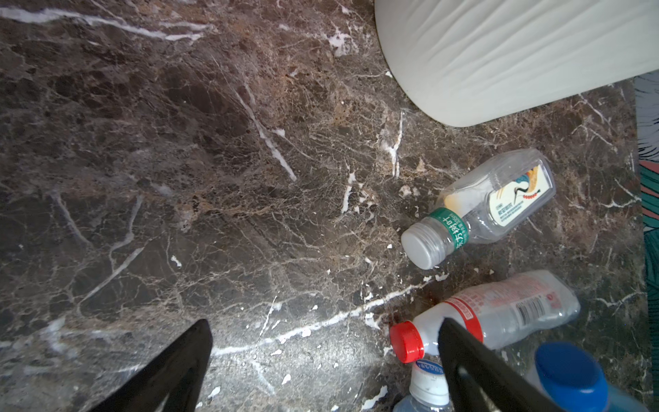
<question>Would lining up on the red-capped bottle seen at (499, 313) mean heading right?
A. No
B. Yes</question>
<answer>B.</answer>
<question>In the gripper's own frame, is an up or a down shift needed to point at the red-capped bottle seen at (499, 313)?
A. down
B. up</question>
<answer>A.</answer>
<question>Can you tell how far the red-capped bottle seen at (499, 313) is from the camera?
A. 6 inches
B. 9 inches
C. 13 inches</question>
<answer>B.</answer>
